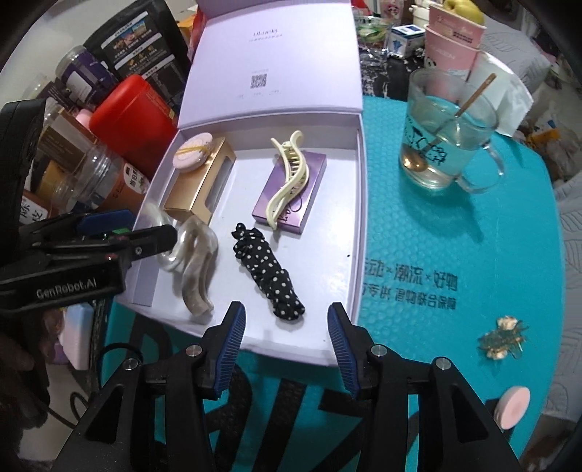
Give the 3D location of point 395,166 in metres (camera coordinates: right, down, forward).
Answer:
(0.122, -0.092, 0.218)

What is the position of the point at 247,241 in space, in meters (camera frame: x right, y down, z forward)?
(-0.035, -0.005, 0.199)

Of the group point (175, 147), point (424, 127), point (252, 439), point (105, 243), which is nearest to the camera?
point (105, 243)

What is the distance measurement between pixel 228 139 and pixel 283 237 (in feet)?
0.47

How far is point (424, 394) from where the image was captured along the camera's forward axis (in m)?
0.06

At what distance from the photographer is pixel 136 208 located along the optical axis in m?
0.25

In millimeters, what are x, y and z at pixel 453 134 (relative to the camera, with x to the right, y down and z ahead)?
(129, -87, 120)

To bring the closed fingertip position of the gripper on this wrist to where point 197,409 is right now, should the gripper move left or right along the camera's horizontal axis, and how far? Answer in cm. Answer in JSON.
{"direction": "left", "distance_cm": 2.7}

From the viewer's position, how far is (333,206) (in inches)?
8.42

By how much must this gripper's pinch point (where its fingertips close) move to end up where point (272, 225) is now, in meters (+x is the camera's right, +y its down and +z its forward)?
(-0.013, -0.056, 0.062)

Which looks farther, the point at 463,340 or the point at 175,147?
the point at 175,147

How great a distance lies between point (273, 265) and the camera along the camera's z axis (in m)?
0.19

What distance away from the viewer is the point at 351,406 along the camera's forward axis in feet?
0.51

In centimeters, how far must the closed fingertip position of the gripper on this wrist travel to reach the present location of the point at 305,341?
7.1

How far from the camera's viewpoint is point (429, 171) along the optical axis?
17.6cm

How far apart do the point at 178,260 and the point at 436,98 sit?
25.8 centimetres

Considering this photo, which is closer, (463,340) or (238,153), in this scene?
(463,340)

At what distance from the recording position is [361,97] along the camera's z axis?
0.18 meters

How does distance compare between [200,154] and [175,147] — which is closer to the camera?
[200,154]

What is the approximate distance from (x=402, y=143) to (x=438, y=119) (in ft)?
0.25

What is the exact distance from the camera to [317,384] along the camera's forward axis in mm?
168

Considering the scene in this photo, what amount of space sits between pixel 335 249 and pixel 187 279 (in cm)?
13.6

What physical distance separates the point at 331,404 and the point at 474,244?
0.21 metres

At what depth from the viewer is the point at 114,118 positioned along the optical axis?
0.569 feet

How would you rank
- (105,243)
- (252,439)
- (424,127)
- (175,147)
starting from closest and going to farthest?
(105,243), (424,127), (252,439), (175,147)

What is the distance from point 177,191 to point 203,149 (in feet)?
0.17

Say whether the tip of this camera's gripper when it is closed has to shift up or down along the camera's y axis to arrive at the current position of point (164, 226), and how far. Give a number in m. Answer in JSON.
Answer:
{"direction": "up", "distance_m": 0.052}
